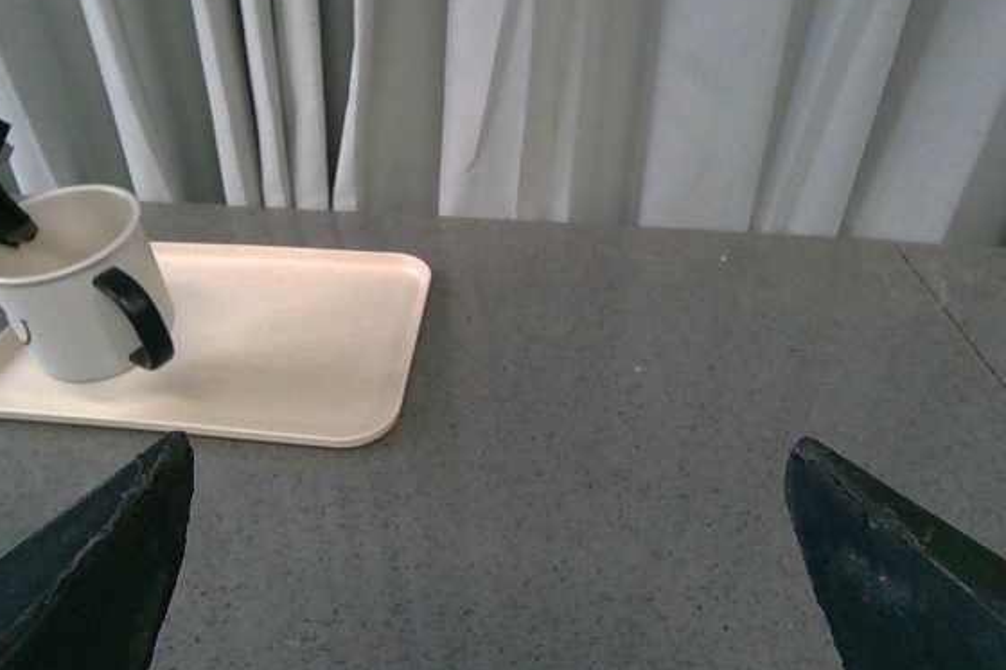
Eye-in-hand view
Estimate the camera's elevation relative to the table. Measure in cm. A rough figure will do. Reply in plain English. The camera is at 31 cm.
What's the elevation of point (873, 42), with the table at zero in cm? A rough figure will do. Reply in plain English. Its height is 18 cm.
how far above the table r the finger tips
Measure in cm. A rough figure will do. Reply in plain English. I'd estimate 24 cm.
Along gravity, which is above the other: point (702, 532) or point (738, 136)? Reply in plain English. Point (738, 136) is higher.
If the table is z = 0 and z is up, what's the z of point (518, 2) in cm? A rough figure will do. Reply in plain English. It's 21 cm up.
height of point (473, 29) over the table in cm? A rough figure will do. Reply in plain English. Its height is 19 cm.
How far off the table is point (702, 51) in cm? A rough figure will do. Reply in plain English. Its height is 17 cm.
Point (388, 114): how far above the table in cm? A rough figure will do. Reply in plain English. Its height is 10 cm.
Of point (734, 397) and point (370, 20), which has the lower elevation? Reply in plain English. It's point (734, 397).
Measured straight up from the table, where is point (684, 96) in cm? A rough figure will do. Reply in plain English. Its height is 13 cm.
